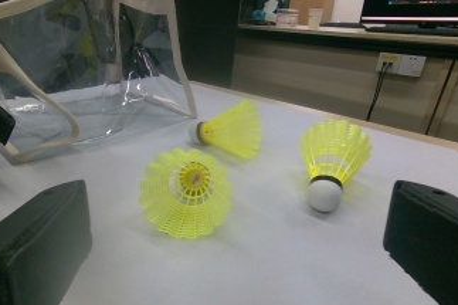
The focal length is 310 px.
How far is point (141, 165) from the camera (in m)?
0.319
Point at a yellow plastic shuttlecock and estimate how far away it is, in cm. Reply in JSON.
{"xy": [186, 185], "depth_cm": 25.6}
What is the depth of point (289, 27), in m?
1.653
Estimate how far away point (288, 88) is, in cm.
177.2
